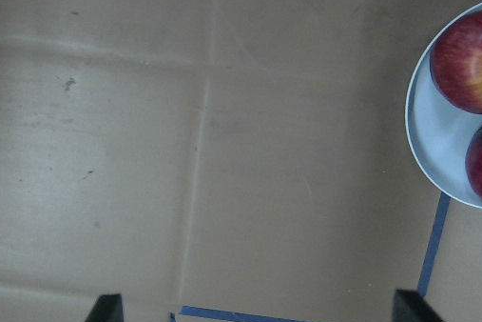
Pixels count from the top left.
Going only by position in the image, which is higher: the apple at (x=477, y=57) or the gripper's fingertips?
the apple at (x=477, y=57)
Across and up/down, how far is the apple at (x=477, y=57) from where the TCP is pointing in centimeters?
17.1 cm right, 10.1 cm up
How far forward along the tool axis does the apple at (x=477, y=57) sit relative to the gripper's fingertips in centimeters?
16.9 cm
